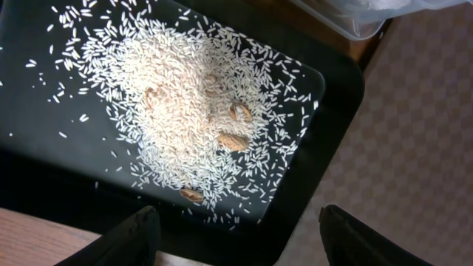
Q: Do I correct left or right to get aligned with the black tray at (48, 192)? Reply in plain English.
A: Left, as far as I can tell.
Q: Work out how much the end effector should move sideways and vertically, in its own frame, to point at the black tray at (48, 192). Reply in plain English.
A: Move the gripper 145 mm to the left and 49 mm down.
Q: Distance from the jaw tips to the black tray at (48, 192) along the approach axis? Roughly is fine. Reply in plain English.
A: Roughly 72 mm ahead of the tips.
